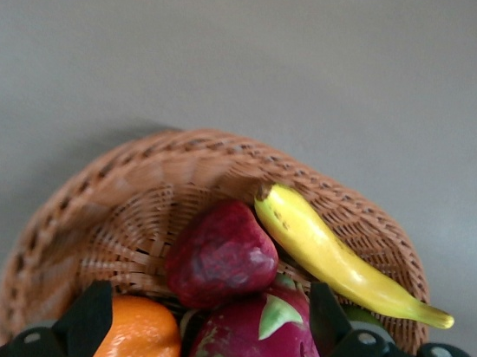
Q: What's the approach distance from the fingertips to the dark red apple @ <220, 253>?
A) 6 millimeters B) 55 millimeters C) 13 millimeters D) 27 millimeters
A: B) 55 millimeters
Q: How far do I shift left or right to line up with the dark red apple @ <220, 253>? Roughly is fine.
A: Right 3 millimeters
Q: For the fingertips, which is closer: the yellow banana @ <333, 257> or the pink dragon fruit @ <255, 335>?
A) the yellow banana B) the pink dragon fruit
A: B) the pink dragon fruit
Q: Relative to the claw's center line in the wrist camera, how far up or down is the dark red apple @ <220, 253>? Roughly is fine.
A: Up 6 millimeters
